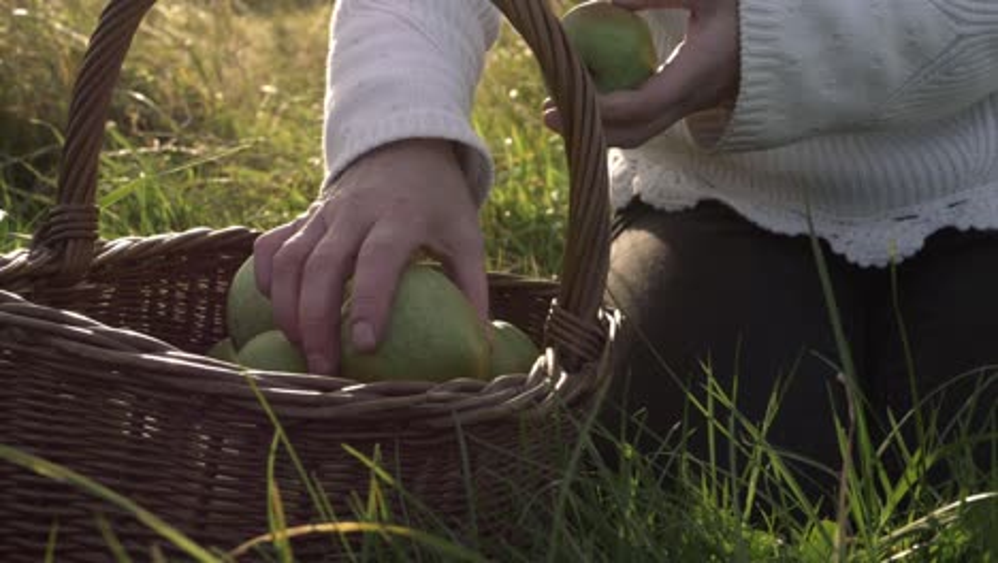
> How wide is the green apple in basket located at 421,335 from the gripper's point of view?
0.08 m
